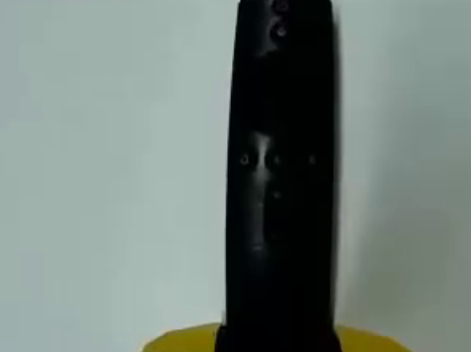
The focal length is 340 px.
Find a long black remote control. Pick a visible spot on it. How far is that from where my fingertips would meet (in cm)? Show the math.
Where the fingertips would meet: at (276, 289), depth ~ 12.4 cm
Long black remote control: at (282, 151), depth ~ 11.1 cm
Forward = object depth - fingertip depth = 11.1 - 12.4 = -1.3 cm
Right of the fingertips ~ 0.2 cm
Down from the fingertips ~ -5.3 cm
Straight-line distance = sqrt(forward**2 + right**2 + down**2) = sqrt((-1.3)**2 + 0.2**2 + (-5.3)**2) = 5.5 cm
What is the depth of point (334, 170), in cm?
11.6
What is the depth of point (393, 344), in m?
0.081
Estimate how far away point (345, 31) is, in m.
0.127
